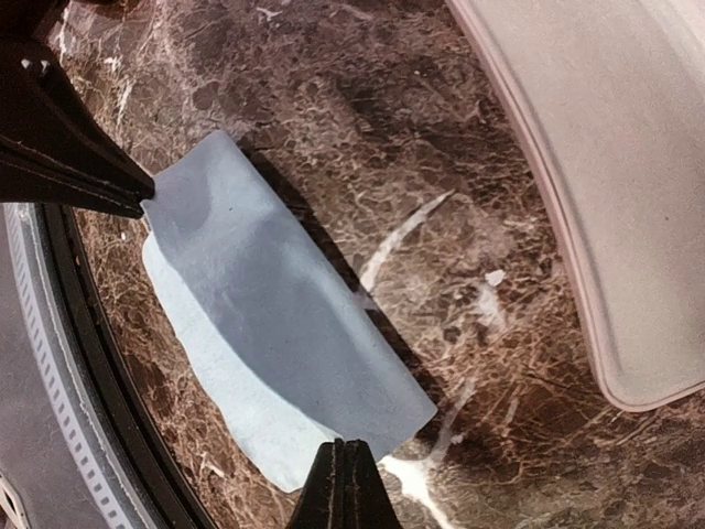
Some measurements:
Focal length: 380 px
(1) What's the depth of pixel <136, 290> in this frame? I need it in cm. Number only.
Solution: 17.9
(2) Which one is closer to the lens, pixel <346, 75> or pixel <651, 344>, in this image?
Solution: pixel <651, 344>
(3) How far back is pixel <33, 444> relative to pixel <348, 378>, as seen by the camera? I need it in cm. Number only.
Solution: 13.4
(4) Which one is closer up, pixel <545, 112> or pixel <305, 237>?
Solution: pixel <545, 112>
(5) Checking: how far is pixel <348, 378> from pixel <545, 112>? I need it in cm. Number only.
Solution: 10.6
